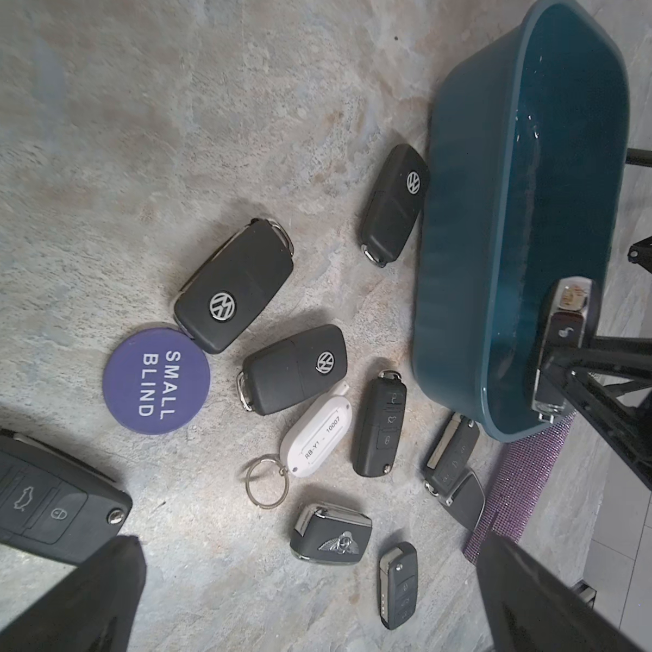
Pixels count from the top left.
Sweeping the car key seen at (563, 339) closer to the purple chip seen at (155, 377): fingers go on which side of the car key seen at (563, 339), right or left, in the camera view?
right

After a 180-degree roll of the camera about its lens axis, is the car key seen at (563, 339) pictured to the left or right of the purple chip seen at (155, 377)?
left

